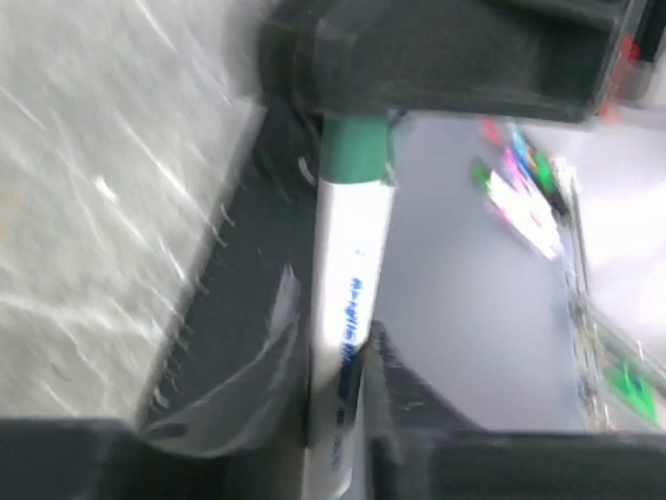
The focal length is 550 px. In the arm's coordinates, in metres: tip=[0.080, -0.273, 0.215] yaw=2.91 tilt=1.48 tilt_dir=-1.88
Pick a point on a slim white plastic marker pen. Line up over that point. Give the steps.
Slim white plastic marker pen: at (355, 180)
Going straight down, the gripper lands at: (83, 456)
Offset right in the picture ≈ -0.038 m, ignoring height (the point only appears right of the landing spot because of the viewpoint)
Offset up in the picture ≈ -0.001 m
Picture right, in the arm's axes = (cos(yaw), sin(yaw)) = (cos(2.91), sin(2.91)) = (-0.973, 0.230)
Picture up, in the arm's axes = (-sin(yaw), cos(yaw)) = (-0.230, -0.973)
Move = offset right × picture right + offset up × picture up = -0.038 × (-0.973, 0.230) + (-0.001) × (-0.230, -0.973) = (0.037, -0.008) m
Goal = tip + move = (0.080, -0.273) + (0.037, -0.008) = (0.117, -0.281) m
Distance to move = √(0.037² + (-0.008)²) = 0.038 m
Lined up before the move (within 0.02 m)? 0.038 ≥ 0.02, so no
